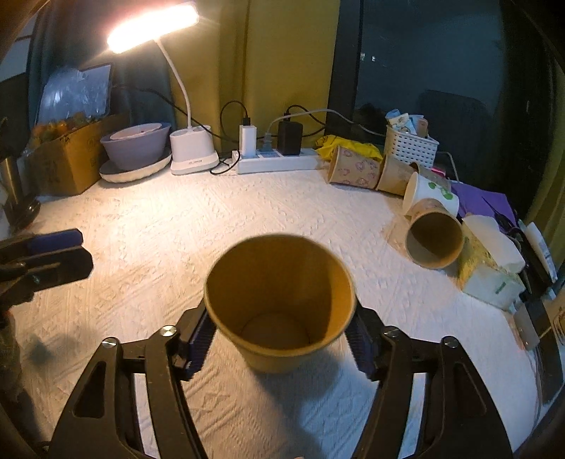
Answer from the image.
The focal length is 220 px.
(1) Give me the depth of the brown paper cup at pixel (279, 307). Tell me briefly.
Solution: That's 14.7 centimeters.
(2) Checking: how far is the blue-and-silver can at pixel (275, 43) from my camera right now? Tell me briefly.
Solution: The camera can't see the blue-and-silver can from here.
